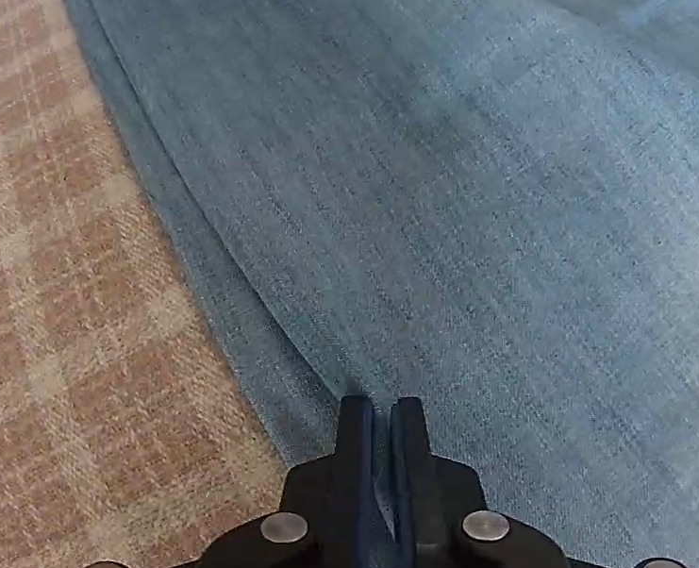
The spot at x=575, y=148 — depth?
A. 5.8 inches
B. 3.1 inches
A.
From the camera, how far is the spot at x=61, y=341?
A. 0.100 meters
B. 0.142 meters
B.
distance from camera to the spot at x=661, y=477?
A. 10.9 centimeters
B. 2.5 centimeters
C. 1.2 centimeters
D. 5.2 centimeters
A.
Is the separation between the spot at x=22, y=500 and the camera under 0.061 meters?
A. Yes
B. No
B.
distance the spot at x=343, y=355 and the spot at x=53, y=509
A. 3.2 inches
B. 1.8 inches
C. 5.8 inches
A.
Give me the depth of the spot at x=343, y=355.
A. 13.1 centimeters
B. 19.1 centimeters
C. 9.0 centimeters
A.
